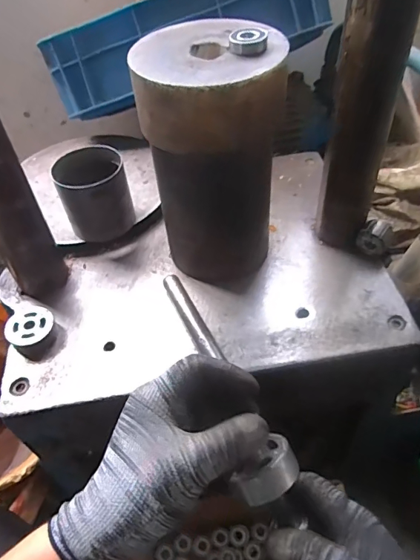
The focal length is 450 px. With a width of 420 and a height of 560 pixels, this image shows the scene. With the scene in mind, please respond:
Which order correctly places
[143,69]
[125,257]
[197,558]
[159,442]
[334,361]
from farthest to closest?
1. [197,558]
2. [125,257]
3. [334,361]
4. [143,69]
5. [159,442]

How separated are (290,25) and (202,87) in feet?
1.203

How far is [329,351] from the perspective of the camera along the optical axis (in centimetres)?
47.8

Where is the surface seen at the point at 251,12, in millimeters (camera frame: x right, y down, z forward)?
(59, -383, 640)

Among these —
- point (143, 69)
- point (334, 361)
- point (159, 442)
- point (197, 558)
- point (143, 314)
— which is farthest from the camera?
point (197, 558)

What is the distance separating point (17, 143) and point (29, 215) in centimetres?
65.2

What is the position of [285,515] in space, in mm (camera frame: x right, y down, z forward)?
(57, 177, 336)

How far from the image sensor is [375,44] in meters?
0.402

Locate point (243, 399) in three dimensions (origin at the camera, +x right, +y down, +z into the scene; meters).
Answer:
(0.025, 0.090, 0.336)

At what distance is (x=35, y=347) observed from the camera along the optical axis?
502 mm

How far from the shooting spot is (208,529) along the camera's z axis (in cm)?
73.8

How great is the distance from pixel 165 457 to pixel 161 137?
0.932 feet

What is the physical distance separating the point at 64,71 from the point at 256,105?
0.412 metres

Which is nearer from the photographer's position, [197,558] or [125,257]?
[125,257]

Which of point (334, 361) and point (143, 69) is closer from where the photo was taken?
point (143, 69)

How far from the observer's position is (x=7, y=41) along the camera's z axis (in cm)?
87.7

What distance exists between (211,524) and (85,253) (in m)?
0.494

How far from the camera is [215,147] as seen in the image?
423 mm

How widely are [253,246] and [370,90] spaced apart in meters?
0.209

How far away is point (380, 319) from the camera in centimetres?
50.1

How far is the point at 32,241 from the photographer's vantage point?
50.5 cm

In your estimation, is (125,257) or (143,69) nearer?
(143,69)

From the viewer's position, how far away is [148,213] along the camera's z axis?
0.621 meters
